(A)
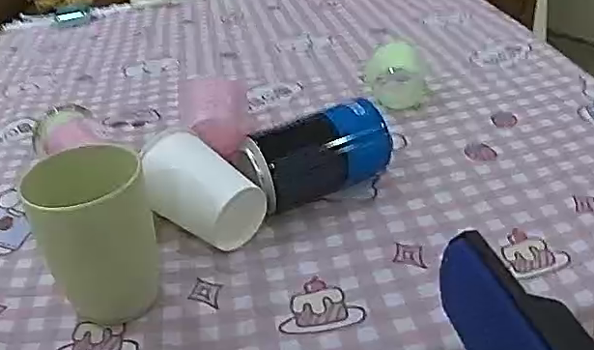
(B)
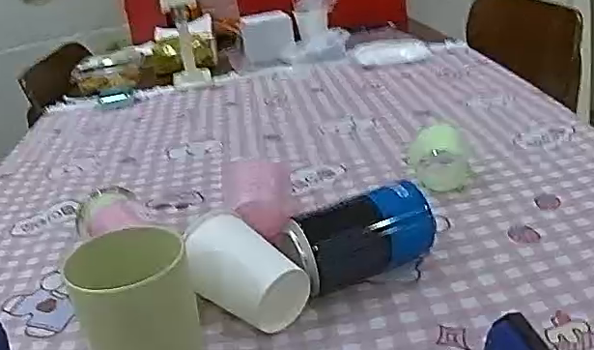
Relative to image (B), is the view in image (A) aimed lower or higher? lower
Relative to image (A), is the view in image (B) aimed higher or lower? higher
